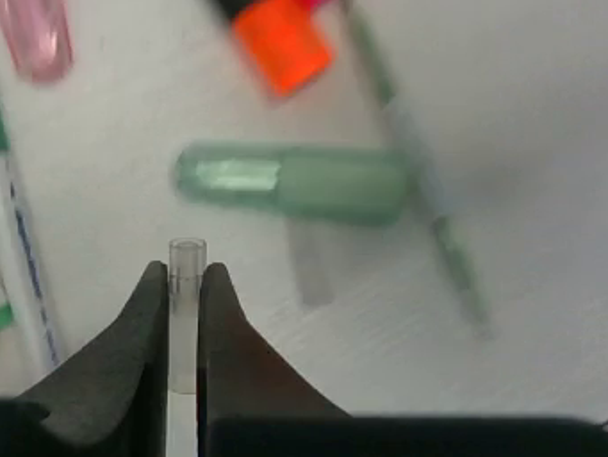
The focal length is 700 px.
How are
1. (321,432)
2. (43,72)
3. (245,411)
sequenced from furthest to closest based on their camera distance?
1. (43,72)
2. (245,411)
3. (321,432)

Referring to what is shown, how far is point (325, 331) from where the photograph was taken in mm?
267

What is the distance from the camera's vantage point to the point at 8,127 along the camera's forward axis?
9.27 inches

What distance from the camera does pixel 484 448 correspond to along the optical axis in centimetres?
3.5

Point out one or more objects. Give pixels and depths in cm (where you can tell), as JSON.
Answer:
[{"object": "small clear cap", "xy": [188, 252]}, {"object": "green eraser", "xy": [293, 181], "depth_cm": 25.1}]

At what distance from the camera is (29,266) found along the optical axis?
231 mm

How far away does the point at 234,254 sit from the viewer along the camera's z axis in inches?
10.14

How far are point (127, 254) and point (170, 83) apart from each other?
0.065 m

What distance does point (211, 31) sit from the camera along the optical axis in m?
0.254

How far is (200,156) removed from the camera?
24.7cm

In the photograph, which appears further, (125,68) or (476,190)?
(476,190)

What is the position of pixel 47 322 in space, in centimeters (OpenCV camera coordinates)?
(-8.9, 3.3, 23.5)

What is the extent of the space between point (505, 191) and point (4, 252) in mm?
192

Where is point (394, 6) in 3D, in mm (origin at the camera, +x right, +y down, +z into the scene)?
(35, -87, 273)

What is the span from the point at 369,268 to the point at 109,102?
0.380ft

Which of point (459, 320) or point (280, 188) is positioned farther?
point (459, 320)

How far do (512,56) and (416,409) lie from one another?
0.145 m

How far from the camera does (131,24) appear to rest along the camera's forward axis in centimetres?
24.6
